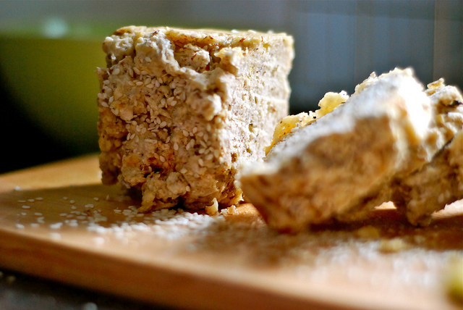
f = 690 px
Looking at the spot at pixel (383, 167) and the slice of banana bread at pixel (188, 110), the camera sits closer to the spot at pixel (383, 167).
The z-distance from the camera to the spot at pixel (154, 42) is 280mm.
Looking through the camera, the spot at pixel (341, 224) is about 263mm away.
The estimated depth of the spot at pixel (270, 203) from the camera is 243mm.
